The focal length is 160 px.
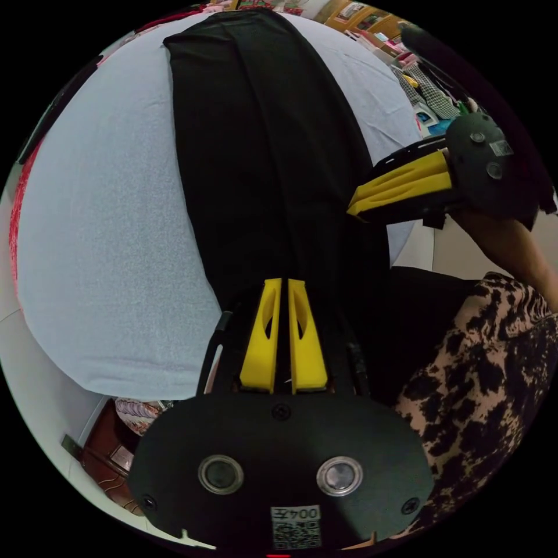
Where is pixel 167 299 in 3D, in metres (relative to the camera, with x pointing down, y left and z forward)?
(0.015, 0.119, 0.147)

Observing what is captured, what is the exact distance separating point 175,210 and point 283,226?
0.363 feet

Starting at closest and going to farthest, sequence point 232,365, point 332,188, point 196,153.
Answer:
point 232,365 < point 196,153 < point 332,188

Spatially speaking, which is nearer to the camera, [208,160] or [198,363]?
[208,160]

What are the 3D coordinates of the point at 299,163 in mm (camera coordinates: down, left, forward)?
(-133, -20, 150)

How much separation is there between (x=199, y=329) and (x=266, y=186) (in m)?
0.16

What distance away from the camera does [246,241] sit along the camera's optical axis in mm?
153

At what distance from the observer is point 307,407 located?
47 mm

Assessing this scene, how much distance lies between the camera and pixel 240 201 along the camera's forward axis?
141 millimetres

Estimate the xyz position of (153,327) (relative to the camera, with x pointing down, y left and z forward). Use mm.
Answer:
(49, 144, 147)

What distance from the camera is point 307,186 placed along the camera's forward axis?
0.523ft

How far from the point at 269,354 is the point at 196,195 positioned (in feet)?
0.49

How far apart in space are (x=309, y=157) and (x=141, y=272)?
0.22 meters

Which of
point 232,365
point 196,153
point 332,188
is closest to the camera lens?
point 232,365

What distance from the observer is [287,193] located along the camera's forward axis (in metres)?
0.15

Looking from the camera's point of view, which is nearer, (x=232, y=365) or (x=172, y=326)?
(x=232, y=365)

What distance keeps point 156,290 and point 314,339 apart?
0.16m

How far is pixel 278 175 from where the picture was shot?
0.14m

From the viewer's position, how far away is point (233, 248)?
0.496 feet

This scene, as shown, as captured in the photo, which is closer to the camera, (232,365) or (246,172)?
(232,365)

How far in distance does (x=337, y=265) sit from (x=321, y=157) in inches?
5.25

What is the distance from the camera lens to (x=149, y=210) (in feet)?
0.40

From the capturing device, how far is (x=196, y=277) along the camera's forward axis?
0.15 meters
